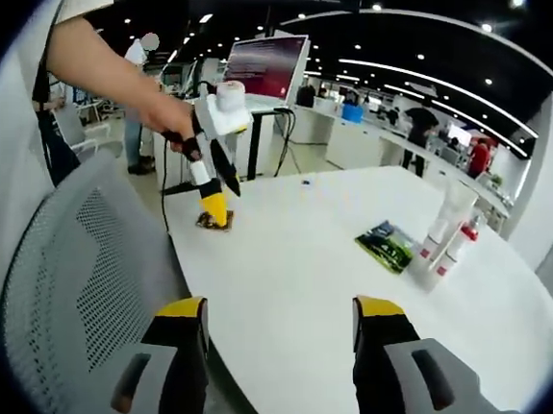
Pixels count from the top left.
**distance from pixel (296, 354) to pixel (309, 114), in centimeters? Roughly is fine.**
About 370 cm.

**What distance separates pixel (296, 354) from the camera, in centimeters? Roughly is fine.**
About 18 cm.

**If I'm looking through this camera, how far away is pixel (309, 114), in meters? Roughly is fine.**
About 3.35 m.

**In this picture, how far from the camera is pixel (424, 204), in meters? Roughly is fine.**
About 0.64 m.

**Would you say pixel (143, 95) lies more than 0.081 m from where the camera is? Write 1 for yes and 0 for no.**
1

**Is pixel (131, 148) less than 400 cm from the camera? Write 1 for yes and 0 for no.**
1

